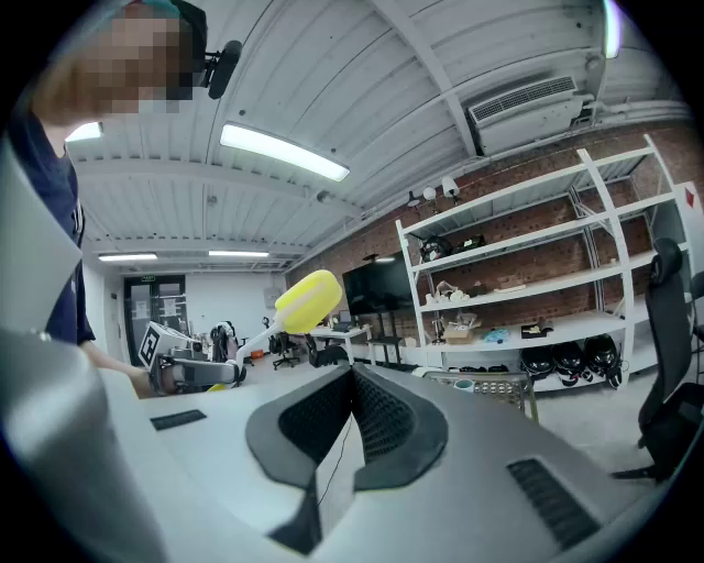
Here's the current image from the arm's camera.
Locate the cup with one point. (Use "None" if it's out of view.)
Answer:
465,385
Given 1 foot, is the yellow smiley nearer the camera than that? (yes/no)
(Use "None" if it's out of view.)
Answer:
None
